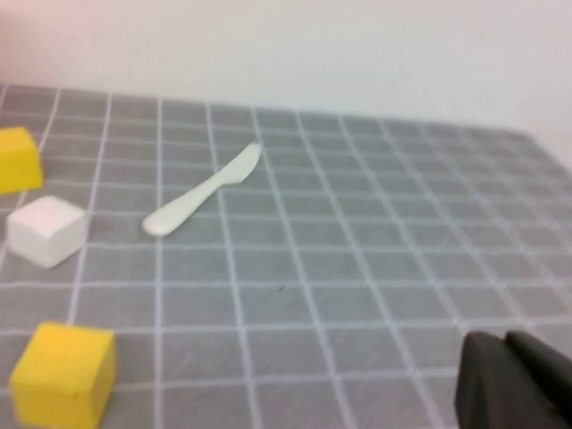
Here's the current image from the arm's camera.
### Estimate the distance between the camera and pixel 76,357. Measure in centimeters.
Maybe 24.2cm.

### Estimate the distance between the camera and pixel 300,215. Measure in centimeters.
Maybe 42.5cm.

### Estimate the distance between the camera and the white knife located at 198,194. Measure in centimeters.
Maybe 41.6cm.

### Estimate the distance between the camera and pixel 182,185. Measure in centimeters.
Maybe 43.4cm.

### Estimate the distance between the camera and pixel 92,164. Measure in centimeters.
Maybe 43.7cm.

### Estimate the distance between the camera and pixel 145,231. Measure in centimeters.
Maybe 37.8cm.

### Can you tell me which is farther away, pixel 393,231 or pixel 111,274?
The more distant is pixel 393,231.

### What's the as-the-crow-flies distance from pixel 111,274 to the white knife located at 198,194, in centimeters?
Around 10.4cm.

